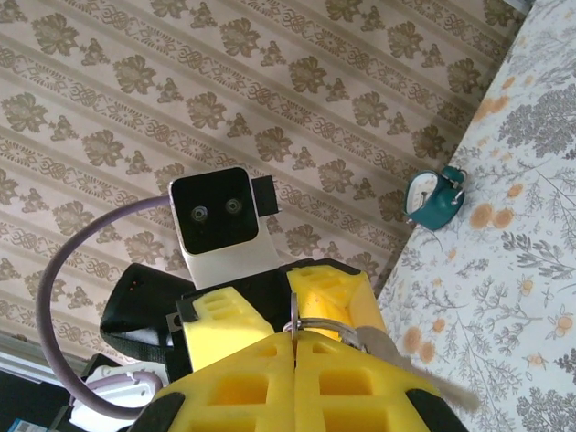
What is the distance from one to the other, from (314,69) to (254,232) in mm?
539

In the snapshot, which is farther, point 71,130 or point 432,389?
point 71,130

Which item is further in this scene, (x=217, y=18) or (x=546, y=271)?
(x=217, y=18)

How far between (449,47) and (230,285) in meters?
0.695

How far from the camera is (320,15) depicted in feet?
2.097

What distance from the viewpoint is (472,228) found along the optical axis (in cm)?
50.1

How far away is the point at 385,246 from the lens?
0.730 meters

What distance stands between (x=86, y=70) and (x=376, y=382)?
0.719 metres

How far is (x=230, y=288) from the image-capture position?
0.169 metres

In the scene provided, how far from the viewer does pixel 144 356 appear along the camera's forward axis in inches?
10.15

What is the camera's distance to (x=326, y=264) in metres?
0.176

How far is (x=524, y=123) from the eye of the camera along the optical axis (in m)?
0.493

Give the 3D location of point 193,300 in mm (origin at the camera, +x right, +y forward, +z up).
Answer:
(-41, 156, -37)

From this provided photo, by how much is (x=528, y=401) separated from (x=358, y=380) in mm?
361

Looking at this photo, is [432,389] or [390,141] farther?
[390,141]

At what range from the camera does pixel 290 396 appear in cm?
6.3

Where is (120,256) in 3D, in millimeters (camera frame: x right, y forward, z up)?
(-318, 676, -76)

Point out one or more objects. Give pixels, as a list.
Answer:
- ring (310, 323)
